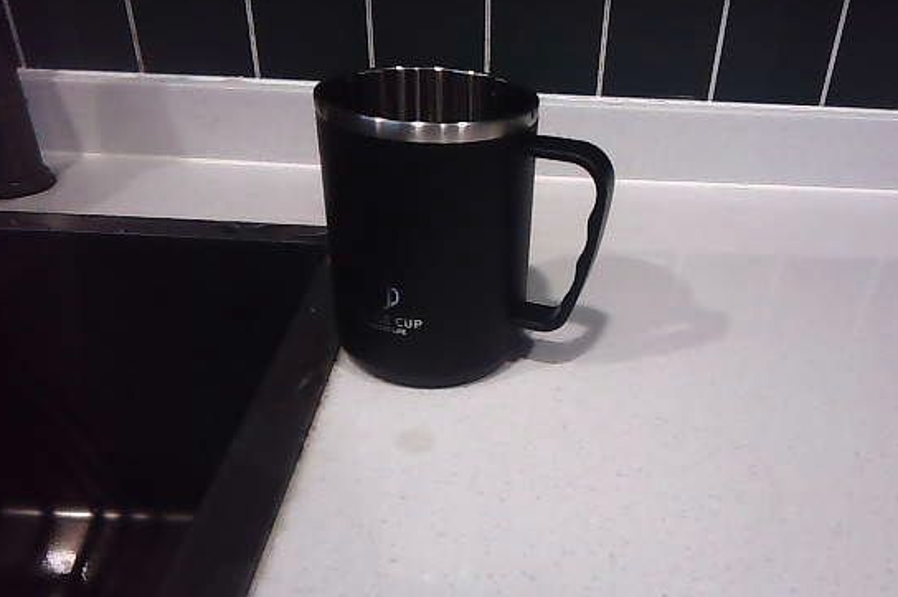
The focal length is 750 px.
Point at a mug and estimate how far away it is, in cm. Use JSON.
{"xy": [431, 152], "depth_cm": 26.1}
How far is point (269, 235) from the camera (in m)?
0.420
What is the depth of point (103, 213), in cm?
44.6
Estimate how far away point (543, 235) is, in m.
0.456
